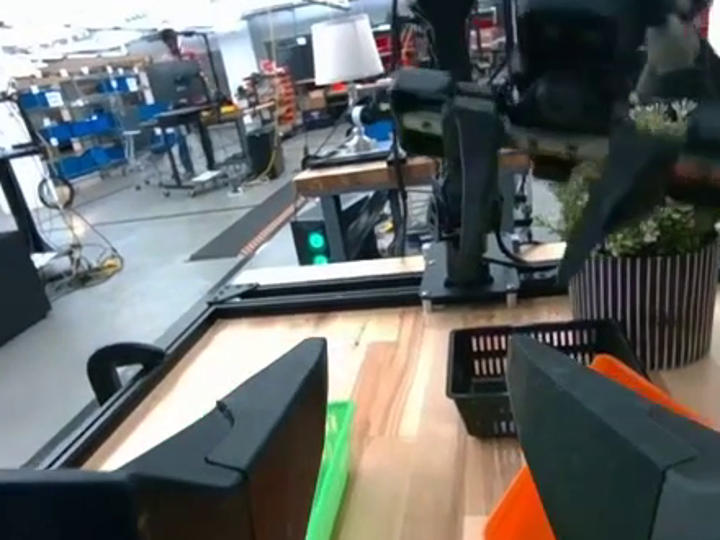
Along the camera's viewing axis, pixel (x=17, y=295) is 316.1 cm out.
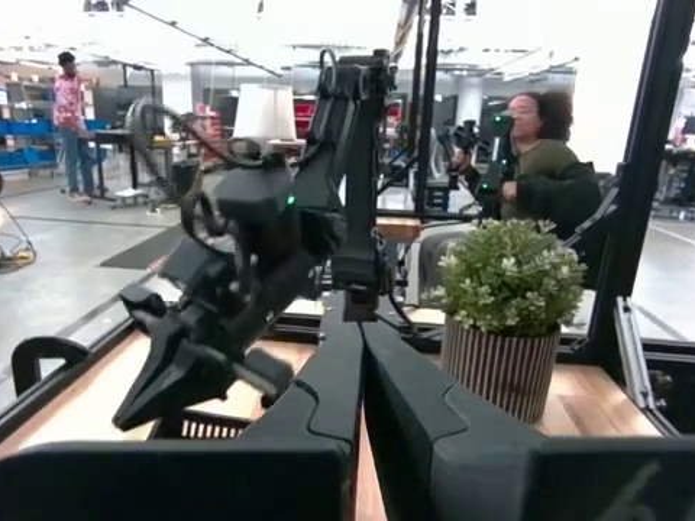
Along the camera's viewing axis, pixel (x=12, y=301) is 285.6 cm out.
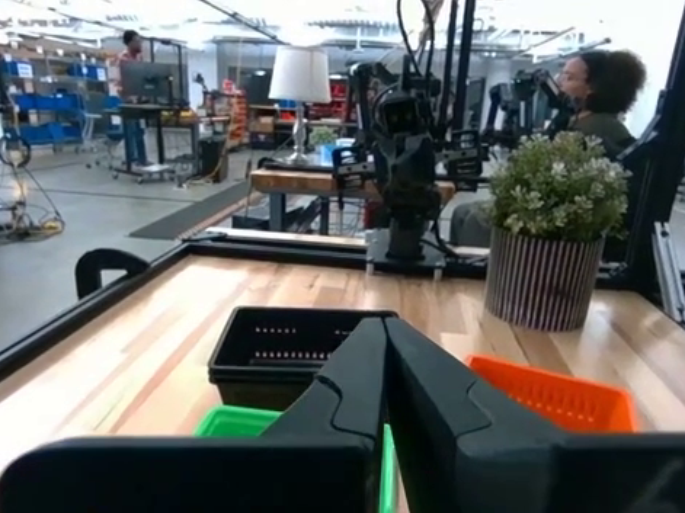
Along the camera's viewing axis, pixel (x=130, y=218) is 414.5 cm out.
